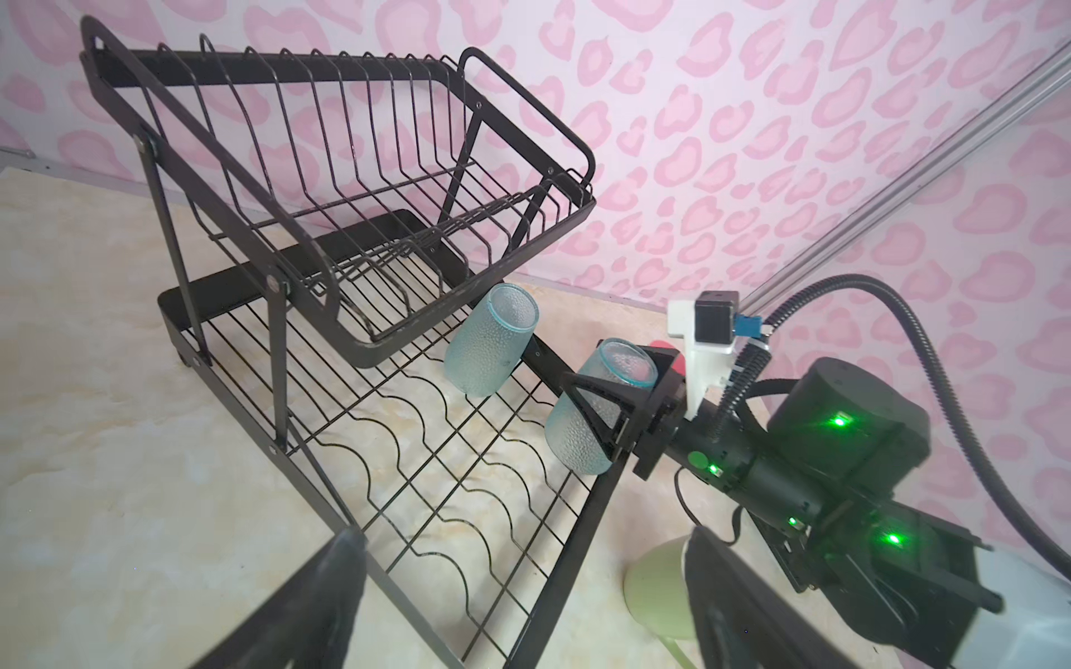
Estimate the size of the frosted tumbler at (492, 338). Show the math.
Physical size ≈ 12.9 cm
Opposite edges: (459, 389), (525, 290)
Size in pixels = √((525 − 459)² + (389 − 290)²) = 119 px
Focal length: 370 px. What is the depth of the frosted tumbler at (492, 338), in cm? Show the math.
Distance = focal length × physical size / size in pixels = 370 × 12.9 / 119 = 40.1 cm
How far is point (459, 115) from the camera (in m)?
0.45
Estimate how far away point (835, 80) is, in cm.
49.5
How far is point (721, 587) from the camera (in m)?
0.08
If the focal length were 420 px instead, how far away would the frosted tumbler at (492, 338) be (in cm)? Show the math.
Distance = focal length × physical size / size in pixels = 420 × 12.9 / 119 = 45.5 cm
